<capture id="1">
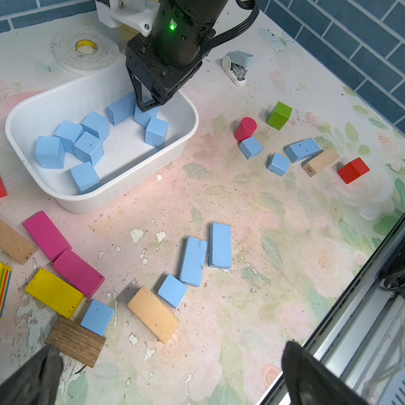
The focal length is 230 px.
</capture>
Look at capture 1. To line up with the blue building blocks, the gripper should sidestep left.
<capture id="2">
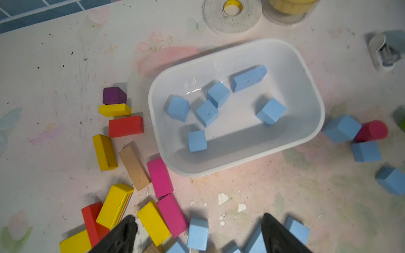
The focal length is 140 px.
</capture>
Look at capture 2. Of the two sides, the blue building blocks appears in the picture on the right.
